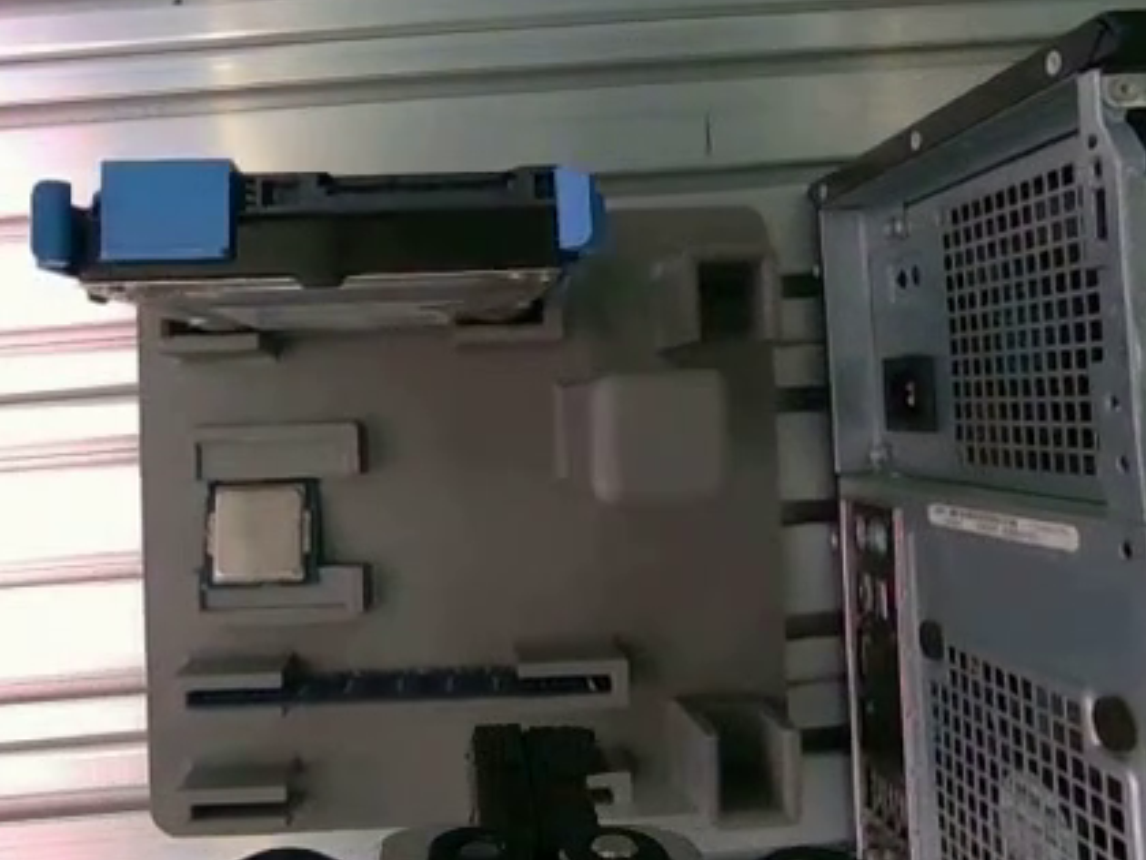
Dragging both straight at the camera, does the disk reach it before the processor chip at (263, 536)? yes
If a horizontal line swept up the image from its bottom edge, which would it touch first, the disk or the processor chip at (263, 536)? the processor chip
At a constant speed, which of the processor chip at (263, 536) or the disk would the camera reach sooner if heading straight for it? the disk
